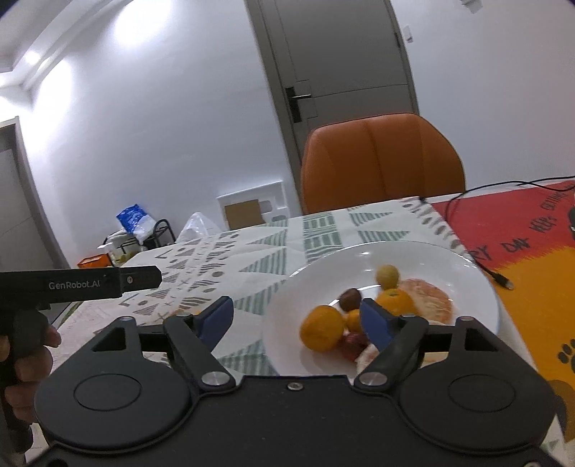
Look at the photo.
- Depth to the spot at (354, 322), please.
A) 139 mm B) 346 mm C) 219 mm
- C
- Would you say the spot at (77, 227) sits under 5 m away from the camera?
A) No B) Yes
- B
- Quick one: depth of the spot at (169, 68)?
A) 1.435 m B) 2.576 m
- A
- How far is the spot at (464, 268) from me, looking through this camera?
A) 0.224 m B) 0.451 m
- A
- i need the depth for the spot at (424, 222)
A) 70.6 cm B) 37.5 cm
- B
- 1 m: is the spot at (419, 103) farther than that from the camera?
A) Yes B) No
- A
